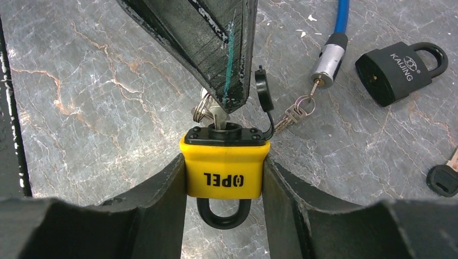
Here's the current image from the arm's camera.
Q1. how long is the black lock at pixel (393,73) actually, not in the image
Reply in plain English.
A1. In real life, the black lock at pixel (393,73) is about 8.9 centimetres long.

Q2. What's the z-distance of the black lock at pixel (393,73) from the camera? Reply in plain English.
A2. The range from the camera to the black lock at pixel (393,73) is 22.3 centimetres.

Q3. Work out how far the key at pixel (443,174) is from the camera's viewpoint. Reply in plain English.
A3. The depth of the key at pixel (443,174) is 21.9 centimetres.

